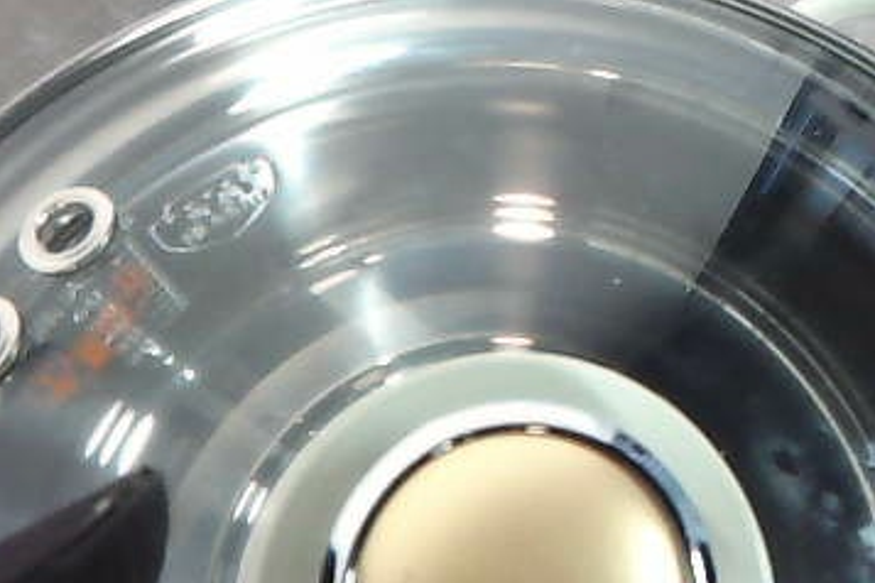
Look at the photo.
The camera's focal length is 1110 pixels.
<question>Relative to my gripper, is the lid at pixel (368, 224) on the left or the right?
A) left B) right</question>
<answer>A</answer>
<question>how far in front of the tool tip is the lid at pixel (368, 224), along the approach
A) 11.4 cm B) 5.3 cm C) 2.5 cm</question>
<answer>A</answer>
